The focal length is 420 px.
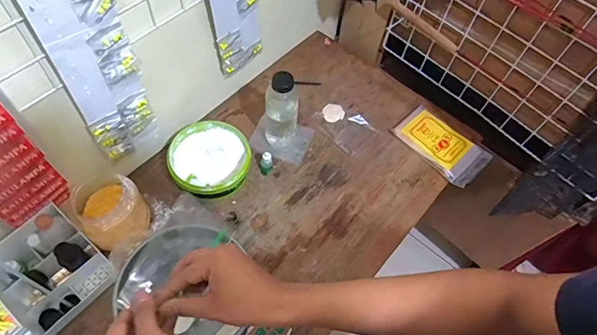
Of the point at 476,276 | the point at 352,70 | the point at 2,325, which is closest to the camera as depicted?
the point at 476,276

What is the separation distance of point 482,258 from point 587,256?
46.2 centimetres

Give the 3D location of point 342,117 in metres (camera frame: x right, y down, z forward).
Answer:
(0.100, -0.114, 0.947)

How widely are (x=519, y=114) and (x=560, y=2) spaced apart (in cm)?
24.6

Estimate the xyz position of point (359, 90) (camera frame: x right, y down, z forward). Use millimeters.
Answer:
(143, -182, 988)

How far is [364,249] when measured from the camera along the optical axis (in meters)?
0.806

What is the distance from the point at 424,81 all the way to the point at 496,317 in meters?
0.752

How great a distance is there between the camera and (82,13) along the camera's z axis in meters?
0.511

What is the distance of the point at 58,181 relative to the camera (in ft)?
2.179

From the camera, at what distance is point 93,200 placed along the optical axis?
2.483 ft

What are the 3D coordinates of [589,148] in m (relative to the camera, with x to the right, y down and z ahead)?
(0.563, -0.036, 0.809)

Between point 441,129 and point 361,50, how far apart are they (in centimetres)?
33.3

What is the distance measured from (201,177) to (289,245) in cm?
22.2

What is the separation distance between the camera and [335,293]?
441 mm

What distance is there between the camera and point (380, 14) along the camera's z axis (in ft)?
3.304

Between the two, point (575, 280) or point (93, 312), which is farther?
point (93, 312)

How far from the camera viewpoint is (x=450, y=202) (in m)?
1.219

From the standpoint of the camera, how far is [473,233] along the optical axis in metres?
1.234

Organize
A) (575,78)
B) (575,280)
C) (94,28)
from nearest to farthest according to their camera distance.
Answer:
(575,280)
(94,28)
(575,78)

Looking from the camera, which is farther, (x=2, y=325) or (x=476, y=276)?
(x=2, y=325)

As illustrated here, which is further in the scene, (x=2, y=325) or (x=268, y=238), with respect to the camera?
(x=268, y=238)

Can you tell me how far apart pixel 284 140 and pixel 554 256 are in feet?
3.947

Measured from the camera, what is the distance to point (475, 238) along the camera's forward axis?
1.241 m
